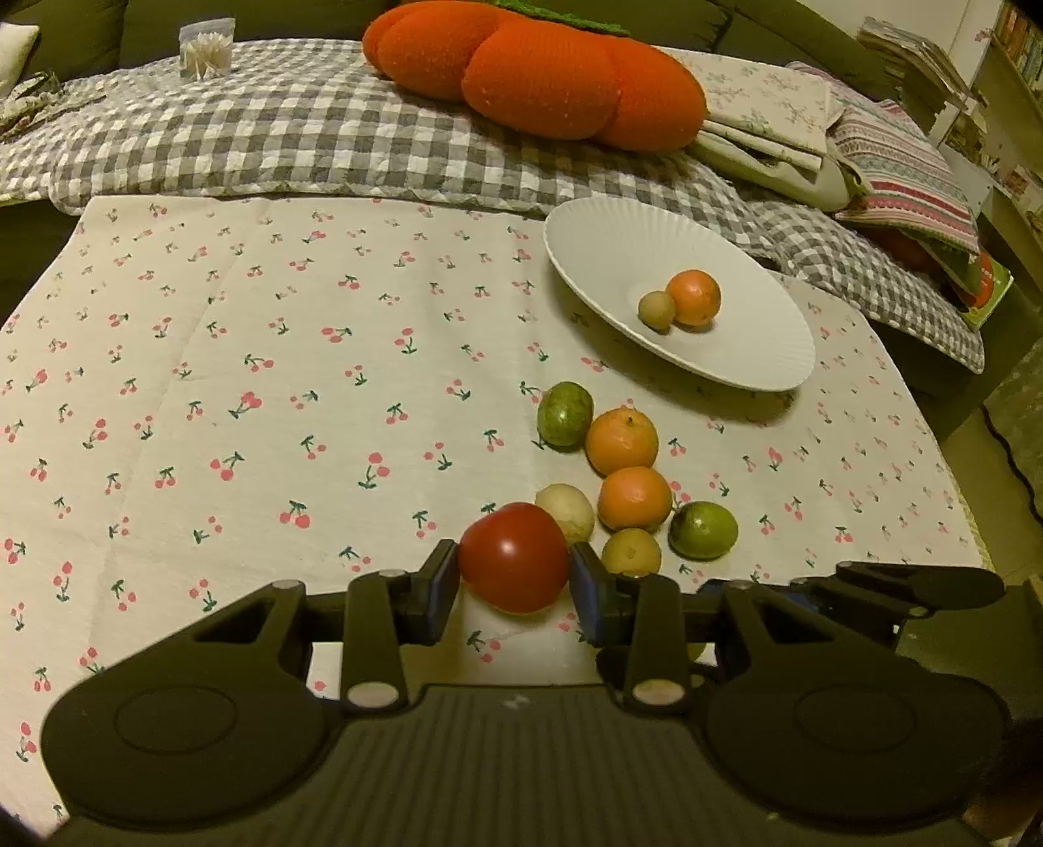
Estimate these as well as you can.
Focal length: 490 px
The camera sees the cherry-print cloth at a depth of 220 millimeters.
The true width of the red tomato is 34 millimeters.
In this photo, of the red tomato and the orange pumpkin-shaped cushion, the more distant one is the orange pumpkin-shaped cushion.
Taking depth into account, the red tomato at (514, 556) and the grey checked blanket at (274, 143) are 371 millimeters apart.
